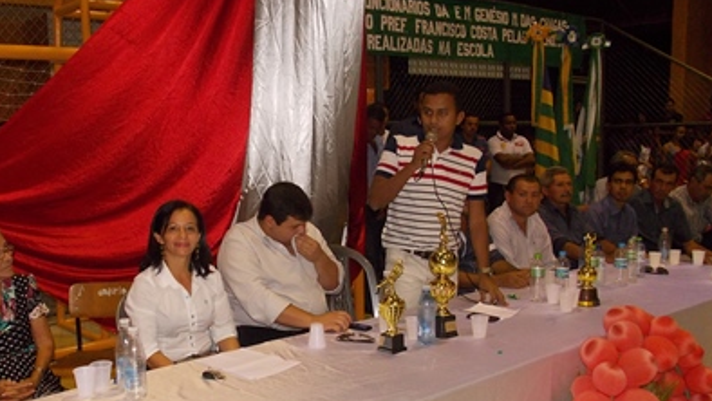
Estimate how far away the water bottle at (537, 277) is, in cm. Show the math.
Edge pixels: (537, 252), (538, 301)
Real size ≈ 23.2 cm
Size in pixels = √((538 − 537)² + (301 − 252)²) = 49 px
Focal length ≈ 770 px
Distance = focal length × real size / size in pixels = 770 × 23.2 / 49 = 364.6 cm
